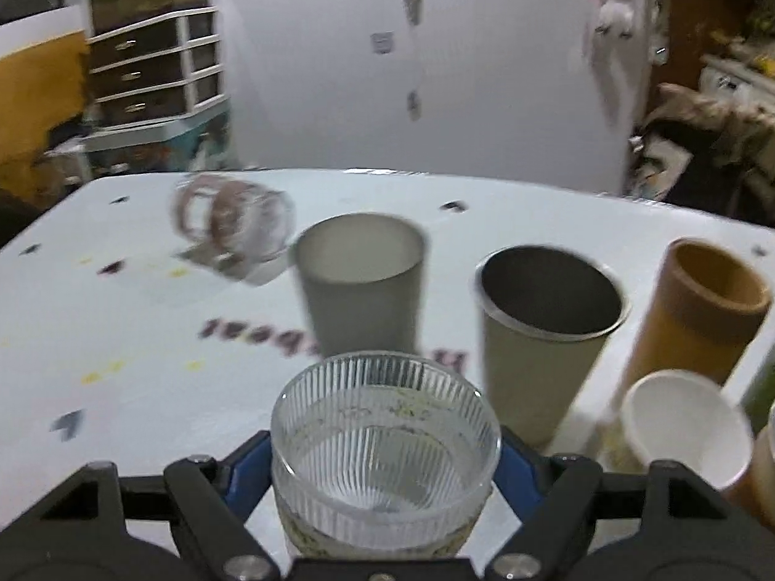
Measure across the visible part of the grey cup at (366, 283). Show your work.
Real span ≈ 6.4 cm
Edge pixels: (300, 286), (421, 282)
Span in pixels = √((421 - 300)² + (286 - 282)²) = 121 px
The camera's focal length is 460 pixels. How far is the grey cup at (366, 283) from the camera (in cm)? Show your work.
Distance from the camera = focal length × real span / span in pixels = 460 × 6.4 / 121 = 24.3 cm
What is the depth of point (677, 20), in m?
2.151
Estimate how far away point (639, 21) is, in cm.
80.8
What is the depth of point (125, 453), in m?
0.278
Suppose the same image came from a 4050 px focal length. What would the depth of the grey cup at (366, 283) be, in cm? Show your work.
Distance from the camera = focal length × real span / span in pixels = 4050 × 6.4 / 121 = 214.2 cm
